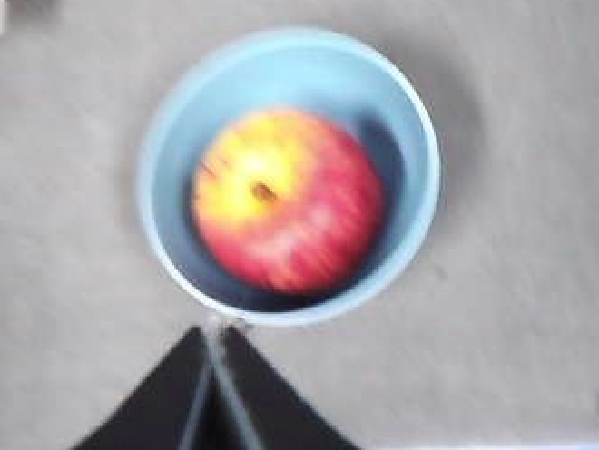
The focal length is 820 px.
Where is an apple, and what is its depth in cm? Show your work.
Location: (287, 191)
Edges: (202, 159), (371, 243)
Size in pixels = sqrt((371 - 202)^2 + (243 - 159)^2) = 189 px
Real size ≈ 7.5 cm
Distance from the camera = focal length * real size / size in pixels = 820 * 7.5 / 189 = 32.5 cm
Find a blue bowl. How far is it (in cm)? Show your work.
Location: (324, 73)
Edges: (181, 285), (396, 71)
Size in pixels = sqrt((396 - 181)^2 + (285 - 71)^2) = 303 px
Real size ≈ 12.0 cm
Distance from the camera = focal length * real size / size in pixels = 820 * 12.0 / 303 = 32.5 cm
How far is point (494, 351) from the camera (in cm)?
33.3
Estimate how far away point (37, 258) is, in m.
0.412
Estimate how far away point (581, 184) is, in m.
0.341
